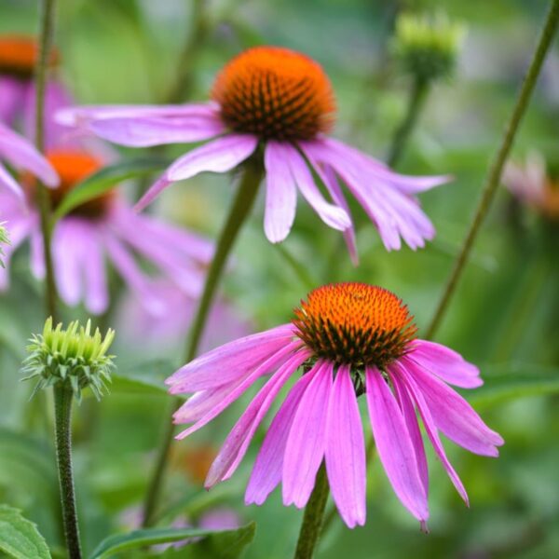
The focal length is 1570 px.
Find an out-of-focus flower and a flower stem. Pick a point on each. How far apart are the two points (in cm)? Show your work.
Out-of-focus flower: at (286, 144), depth: about 46.0 cm
Flower stem: at (204, 311), depth: about 45.1 cm
Offset in the image plane: about 5.4 cm
Depth offset = 46.0 - 45.1 = 0.9 cm
Total distance = sqrt(offset in the image plane^2 + depth offset^2) = sqrt(5.4^2 + 0.9^2) = 5.5 cm
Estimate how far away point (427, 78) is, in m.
0.56
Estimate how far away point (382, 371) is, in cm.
37.3
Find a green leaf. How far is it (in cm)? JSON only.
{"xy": [172, 535], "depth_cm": 37.2}
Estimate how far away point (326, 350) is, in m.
0.37
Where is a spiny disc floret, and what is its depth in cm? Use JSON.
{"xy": [355, 324], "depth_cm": 36.9}
